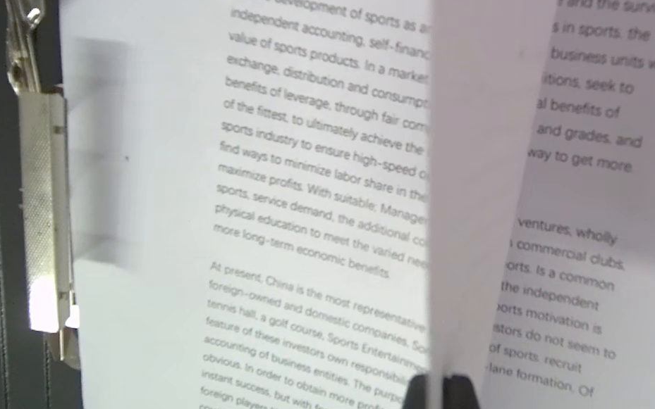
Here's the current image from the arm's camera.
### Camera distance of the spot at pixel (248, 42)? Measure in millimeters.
144 millimeters

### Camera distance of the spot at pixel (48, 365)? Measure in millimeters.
220 millimeters

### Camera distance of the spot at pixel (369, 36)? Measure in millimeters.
129 millimeters

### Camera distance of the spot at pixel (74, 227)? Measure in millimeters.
189 millimeters

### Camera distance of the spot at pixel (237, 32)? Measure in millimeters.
145 millimeters

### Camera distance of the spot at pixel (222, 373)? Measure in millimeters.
185 millimeters

